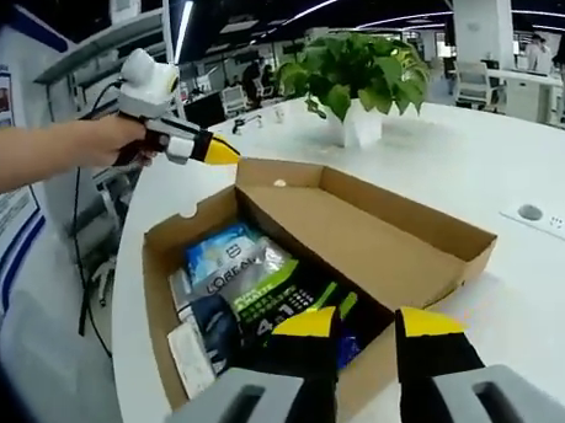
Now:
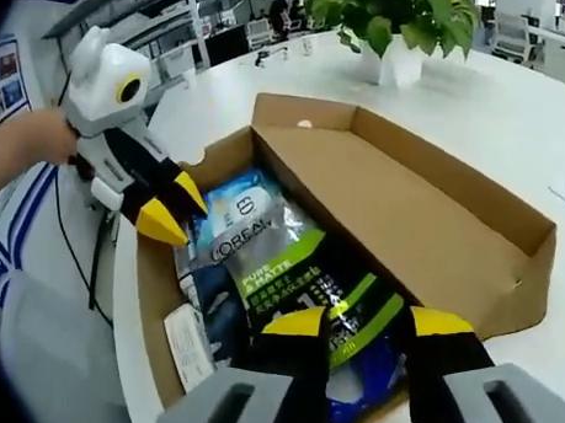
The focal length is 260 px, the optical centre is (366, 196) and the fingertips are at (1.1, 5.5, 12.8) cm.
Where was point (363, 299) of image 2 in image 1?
[328, 301]
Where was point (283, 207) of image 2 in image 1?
[265, 248]
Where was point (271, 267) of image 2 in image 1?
[257, 290]
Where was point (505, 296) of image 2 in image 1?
[450, 296]
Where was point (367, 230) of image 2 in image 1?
[335, 256]
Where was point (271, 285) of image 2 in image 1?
[258, 302]
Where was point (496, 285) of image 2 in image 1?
[443, 289]
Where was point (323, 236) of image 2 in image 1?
[297, 263]
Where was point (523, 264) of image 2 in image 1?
[463, 270]
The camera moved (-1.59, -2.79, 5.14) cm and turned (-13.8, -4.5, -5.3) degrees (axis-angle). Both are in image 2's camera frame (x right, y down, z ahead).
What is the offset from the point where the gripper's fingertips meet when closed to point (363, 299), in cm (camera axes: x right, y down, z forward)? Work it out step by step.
Same point in image 1: (328, 301)
Lens distortion: small
With the camera's turn undone = (328, 301) rotated by (13.8, 4.5, 5.3) degrees = (344, 230)
Parallax in y = 230 − 299 = -69 px
Pixels from centre = 230 − 196 = 34 px
Depth = (focal length × move down − pixels from centre × move ahead) ÷ parallax = (260 × (-2.79) − 34 × 5.14) ÷ (-69) = (-725.4 − 174.76) ÷ (-69) = -900.16 ÷ (-69) = 13.0 cm
Right of the camera ≈ -0.2 cm
Down from the camera ≈ 5.5 cm
Offset = (right, down, depth) − fingertips = (-0.2, 5.5, 13.0) − (1.1, 5.5, 12.8) = (-1.3, 0.0, 0.2) cm
Between the fingers? yes
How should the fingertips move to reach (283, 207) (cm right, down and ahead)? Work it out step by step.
Same point in image 1: (265, 248)
Lens distortion: too large to triangulate
Estimated depth ≈ 21.8 cm
Right of the camera ≈ -7.2 cm
Down from the camera ≈ 1.0 cm
Offset = (right, down, depth) − fingertips = (-7.2, 1.0, 21.8) − (1.1, 5.5, 12.8) = (-8.3, -4.5, 9.0) cm
Between the fingers? no
